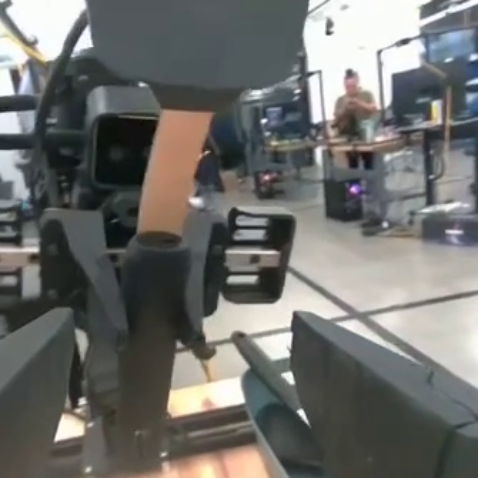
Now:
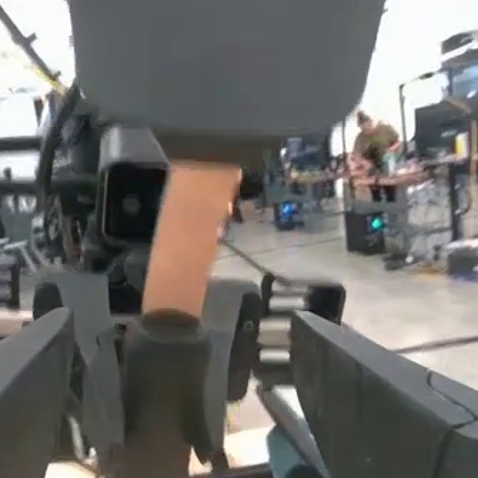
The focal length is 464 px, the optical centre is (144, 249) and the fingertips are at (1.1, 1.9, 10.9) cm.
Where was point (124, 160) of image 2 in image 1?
[111, 112]
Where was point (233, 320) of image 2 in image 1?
[205, 244]
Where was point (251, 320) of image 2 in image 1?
[220, 245]
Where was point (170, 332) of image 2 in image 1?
[159, 245]
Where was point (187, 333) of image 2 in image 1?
[172, 246]
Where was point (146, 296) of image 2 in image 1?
[139, 221]
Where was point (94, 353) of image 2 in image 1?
[96, 271]
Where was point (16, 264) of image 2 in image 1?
[17, 209]
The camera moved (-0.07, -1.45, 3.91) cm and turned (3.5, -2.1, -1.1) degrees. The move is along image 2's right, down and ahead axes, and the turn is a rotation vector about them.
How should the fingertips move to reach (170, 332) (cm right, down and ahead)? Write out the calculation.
Same point in image 1: (159, 245)
Lens distortion: small
Without the rotation = (159, 245) rotated by (-3.5, 2.1, 1.1) degrees = (176, 274)
Parallax in y = 274 - 332 = -58 px
Pixels from centre = 274 - 249 = 25 px
Depth = (focal length * move down - pixels from centre * move ahead) / parallax = (464 * (-1.45) - 25 * 3.91) / (-58) = (-672.8 - 97.75) / (-58) = -770.55 / (-58) = 13.3 cm
Right of the camera = (x - centre x) * depth / focal length = (170 - 144) * 13.3 / 464 = 0.7 cm
Down from the camera = (y - centre y) * depth / focal length = (332 - 249) * 13.3 / 464 = 2.4 cm
From the fingertips = (right, down, depth) - fingertips = (0.7, 2.4, 13.3) - (1.1, 1.9, 10.9) = (-0.4, 0.5, 2.4) cm
Would the fingertips close on that exact spot? no
